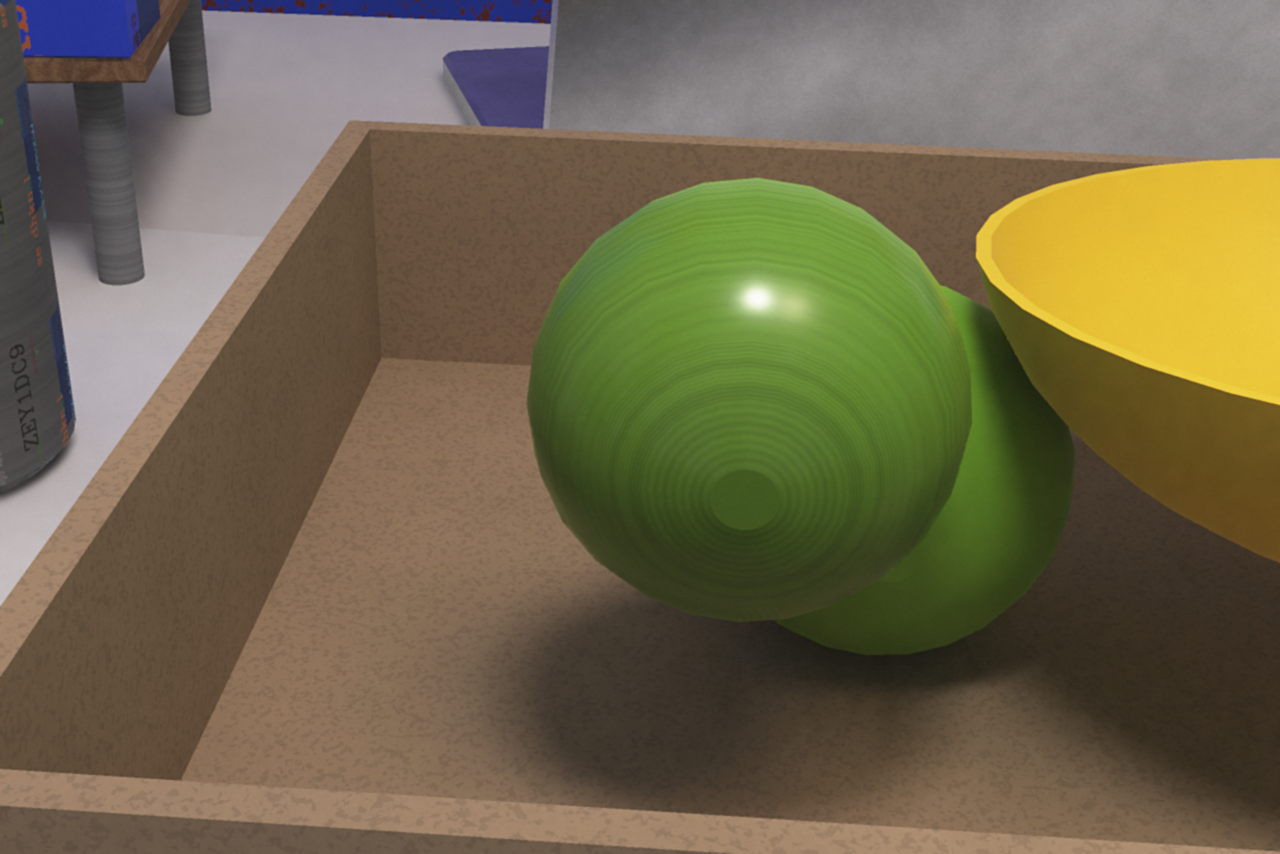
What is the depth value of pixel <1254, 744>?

367 mm

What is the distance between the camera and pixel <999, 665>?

390 mm

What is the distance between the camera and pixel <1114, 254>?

408 mm

